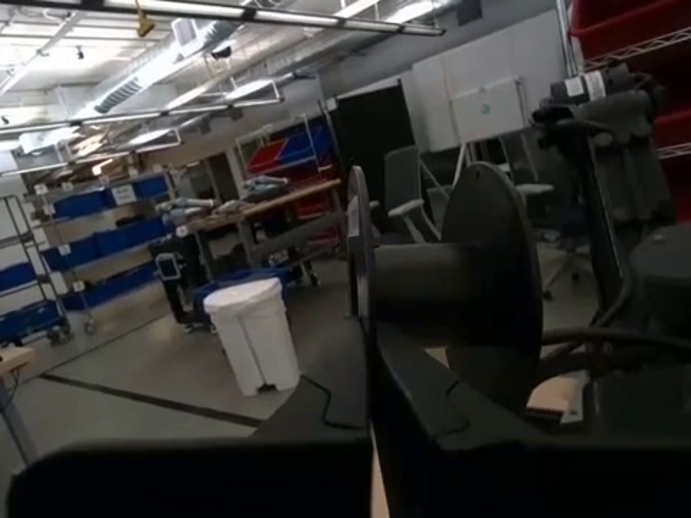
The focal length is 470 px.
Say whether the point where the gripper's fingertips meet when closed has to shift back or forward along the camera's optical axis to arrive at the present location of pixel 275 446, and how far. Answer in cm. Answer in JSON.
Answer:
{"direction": "back", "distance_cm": 7.4}

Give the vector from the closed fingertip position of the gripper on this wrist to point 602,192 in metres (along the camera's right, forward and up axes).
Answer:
(0.179, 0.231, 0.068)

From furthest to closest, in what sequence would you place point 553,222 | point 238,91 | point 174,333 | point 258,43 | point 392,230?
point 238,91
point 258,43
point 174,333
point 392,230
point 553,222

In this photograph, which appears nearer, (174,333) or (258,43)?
(174,333)

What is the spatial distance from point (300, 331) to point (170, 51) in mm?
3297

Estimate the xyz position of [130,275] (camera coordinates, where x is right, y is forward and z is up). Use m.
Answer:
(-2.439, 5.187, -0.188)

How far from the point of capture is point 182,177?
18.421 feet

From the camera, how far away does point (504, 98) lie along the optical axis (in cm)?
463.7

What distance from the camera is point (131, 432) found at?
260.2 centimetres

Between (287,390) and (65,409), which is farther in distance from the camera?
(65,409)

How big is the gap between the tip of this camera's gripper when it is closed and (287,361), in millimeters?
2665

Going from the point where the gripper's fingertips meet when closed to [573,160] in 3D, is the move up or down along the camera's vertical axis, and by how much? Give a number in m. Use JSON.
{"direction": "up", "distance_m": 0.098}

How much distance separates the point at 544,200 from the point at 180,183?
4.22m

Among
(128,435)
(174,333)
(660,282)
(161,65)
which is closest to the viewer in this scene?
(660,282)

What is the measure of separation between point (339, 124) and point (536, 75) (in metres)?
1.95

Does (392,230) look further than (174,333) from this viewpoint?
No

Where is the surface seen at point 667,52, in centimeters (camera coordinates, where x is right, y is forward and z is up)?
(101.3, 148.3, 65.1)

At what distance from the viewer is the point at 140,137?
5841 mm

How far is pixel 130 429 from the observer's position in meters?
2.65

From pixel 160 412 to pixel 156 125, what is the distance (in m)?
4.25

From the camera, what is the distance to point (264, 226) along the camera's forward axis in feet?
12.88

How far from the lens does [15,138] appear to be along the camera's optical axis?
17.220ft

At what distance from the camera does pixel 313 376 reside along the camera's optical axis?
0.247 ft

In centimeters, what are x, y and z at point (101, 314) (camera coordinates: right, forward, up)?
(-265.3, 495.6, -60.3)

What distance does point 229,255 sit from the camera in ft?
12.36

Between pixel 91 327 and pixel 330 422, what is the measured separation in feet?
18.19

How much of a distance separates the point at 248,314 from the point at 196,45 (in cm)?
318.6
